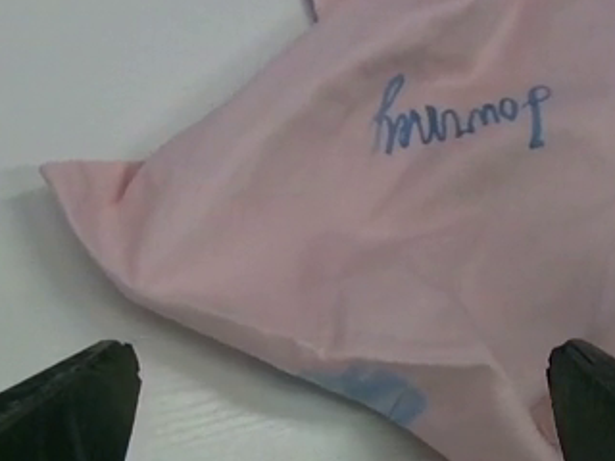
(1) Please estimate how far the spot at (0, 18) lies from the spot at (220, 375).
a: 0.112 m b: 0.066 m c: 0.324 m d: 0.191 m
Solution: d
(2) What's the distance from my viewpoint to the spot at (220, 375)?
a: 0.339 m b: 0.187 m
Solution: a
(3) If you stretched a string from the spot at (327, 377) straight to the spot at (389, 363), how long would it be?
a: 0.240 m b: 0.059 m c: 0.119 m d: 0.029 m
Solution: d
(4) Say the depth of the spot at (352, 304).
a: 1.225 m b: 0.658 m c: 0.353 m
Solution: c
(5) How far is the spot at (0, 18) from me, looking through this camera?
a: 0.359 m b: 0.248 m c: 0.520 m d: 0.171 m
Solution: a
